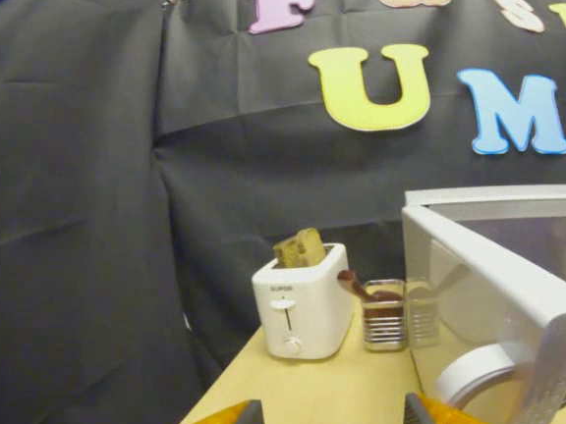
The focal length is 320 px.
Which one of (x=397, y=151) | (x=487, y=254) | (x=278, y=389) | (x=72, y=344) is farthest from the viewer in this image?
(x=397, y=151)

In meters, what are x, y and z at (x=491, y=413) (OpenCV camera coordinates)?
(0.113, 0.123, 0.109)

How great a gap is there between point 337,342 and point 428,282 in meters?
0.283

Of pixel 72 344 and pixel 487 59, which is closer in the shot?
pixel 72 344

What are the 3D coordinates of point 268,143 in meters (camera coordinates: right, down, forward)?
(-0.043, -0.216, 0.858)

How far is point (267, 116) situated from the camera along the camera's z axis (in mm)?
858

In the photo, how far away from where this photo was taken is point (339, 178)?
32.41 inches

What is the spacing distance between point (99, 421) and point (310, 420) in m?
0.596

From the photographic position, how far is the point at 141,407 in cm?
62.4

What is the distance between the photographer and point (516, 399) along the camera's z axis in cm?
9.0

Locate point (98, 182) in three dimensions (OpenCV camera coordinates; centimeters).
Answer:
(-46.0, -10.3, 68.8)

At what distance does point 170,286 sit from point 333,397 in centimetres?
61.0

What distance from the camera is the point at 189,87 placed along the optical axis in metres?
0.905

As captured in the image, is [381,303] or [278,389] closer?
[278,389]

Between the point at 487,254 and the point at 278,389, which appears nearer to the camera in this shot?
the point at 487,254

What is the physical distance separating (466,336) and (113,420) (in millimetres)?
834

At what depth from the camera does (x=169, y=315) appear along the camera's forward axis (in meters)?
0.804

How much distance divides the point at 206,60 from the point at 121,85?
0.300m

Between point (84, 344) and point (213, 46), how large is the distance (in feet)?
3.449

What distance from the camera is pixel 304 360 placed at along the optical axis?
48.4cm

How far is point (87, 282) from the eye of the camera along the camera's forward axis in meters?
0.622

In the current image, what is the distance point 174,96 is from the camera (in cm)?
90.5

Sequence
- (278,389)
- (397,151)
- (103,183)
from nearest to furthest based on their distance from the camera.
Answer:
(278,389) < (103,183) < (397,151)
